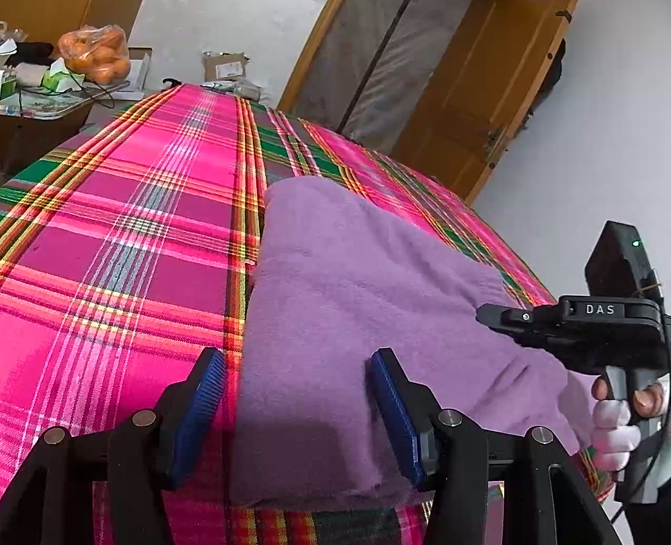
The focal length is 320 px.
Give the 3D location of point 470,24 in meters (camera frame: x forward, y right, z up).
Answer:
(1.481, 0.909, 1.552)

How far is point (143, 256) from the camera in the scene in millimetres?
149

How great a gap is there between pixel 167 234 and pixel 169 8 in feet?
5.981

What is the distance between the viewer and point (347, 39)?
1633 millimetres

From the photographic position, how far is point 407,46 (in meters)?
1.716

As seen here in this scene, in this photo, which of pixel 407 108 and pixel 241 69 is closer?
pixel 241 69

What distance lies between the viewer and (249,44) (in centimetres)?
135.6

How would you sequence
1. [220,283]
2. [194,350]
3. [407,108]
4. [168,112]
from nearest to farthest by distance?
[194,350] → [220,283] → [168,112] → [407,108]

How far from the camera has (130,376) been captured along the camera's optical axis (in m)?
0.100

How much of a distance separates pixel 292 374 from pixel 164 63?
6.195ft

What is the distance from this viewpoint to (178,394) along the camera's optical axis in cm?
8.0

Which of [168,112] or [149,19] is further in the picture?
[149,19]

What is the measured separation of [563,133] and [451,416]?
154.3 centimetres

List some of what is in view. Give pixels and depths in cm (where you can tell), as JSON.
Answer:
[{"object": "pink plaid bedspread", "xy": [103, 246], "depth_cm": 13.9}, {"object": "cluttered side table", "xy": [14, 104]}, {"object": "purple knit garment", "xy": [356, 309], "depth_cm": 14.3}, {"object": "wooden door", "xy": [503, 88], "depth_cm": 112.5}]

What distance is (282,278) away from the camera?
141 mm

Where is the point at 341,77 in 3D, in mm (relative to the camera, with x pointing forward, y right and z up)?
(1790, 68, 1229)

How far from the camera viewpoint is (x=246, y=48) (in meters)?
1.367

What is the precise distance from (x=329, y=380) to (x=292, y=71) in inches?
70.71
